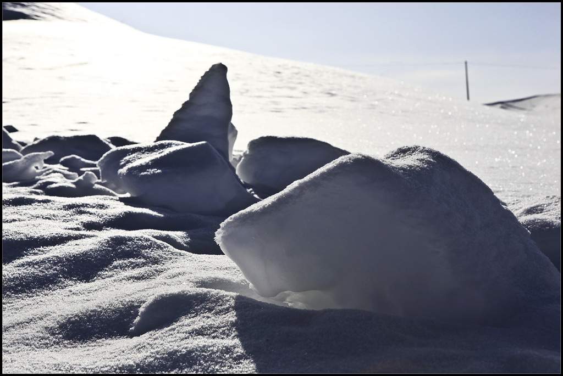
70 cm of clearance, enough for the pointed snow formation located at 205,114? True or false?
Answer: True
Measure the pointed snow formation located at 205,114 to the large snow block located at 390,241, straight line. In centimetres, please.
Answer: That's roughly 137.1 cm.
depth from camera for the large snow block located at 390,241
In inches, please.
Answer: 63.2 in from the camera.
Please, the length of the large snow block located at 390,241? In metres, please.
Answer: I'd say 0.756 m.
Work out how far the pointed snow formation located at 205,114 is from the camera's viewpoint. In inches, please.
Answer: 110.3 in, roughly.
